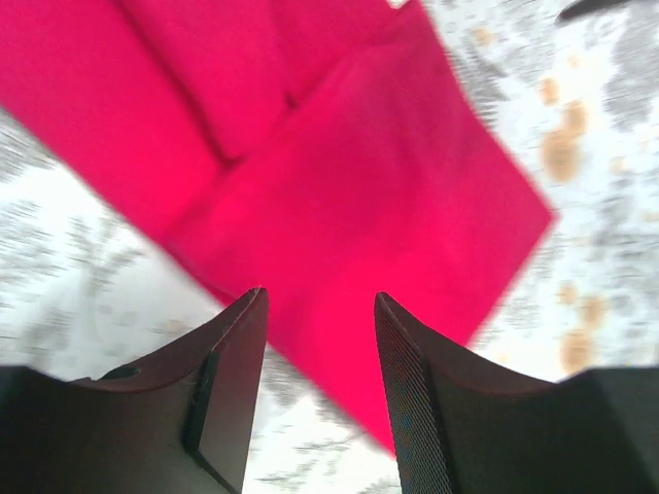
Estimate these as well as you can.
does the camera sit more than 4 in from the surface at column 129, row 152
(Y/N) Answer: Y.
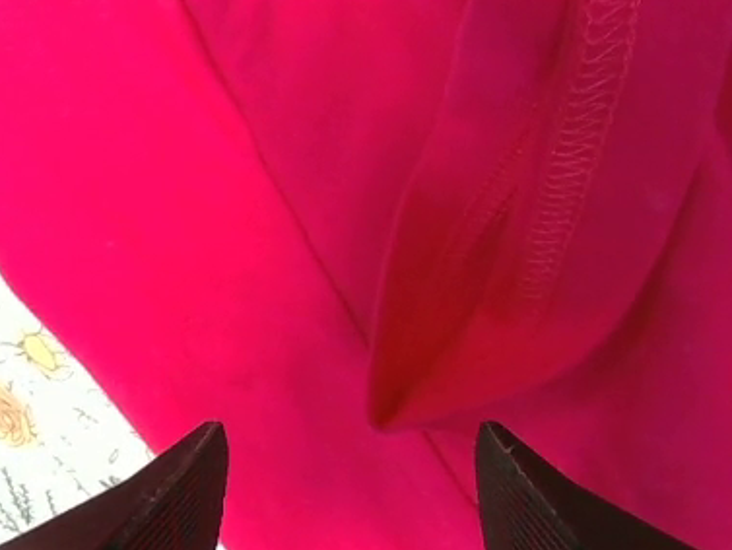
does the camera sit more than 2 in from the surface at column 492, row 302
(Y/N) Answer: Y.
